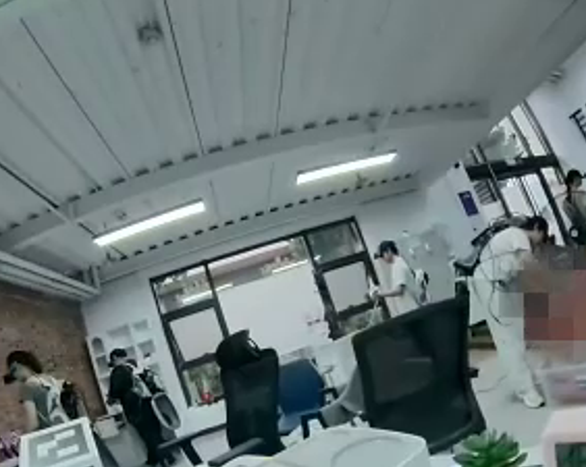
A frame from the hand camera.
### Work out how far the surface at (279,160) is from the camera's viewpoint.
356.5 cm

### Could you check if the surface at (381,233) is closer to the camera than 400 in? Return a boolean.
true

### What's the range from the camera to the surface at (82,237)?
322.2 cm

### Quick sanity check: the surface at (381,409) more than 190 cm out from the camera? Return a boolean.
false

